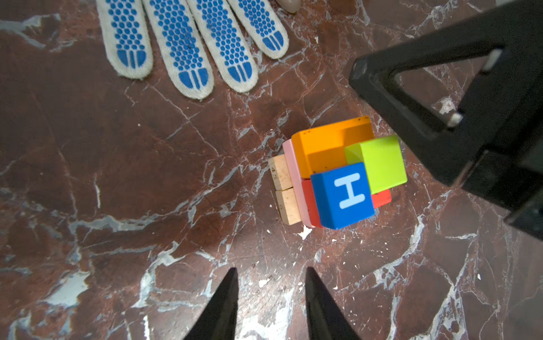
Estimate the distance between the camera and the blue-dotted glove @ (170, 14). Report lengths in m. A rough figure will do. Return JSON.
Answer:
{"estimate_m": 0.13}
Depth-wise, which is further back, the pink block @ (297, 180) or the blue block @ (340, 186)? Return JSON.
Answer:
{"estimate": "pink block"}
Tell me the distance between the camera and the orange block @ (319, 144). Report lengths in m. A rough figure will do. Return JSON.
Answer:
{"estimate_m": 0.12}
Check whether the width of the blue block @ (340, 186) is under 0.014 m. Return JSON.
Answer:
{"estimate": false}
